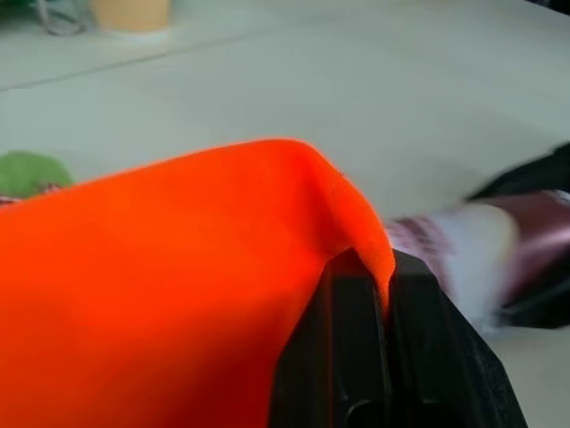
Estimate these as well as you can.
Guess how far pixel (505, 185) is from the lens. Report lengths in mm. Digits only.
155
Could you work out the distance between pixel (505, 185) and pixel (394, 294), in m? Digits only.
0.102
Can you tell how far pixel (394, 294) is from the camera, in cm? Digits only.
7.1
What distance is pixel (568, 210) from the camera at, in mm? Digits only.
127
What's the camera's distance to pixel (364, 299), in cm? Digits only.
7.0
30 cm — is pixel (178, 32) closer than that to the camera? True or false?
false
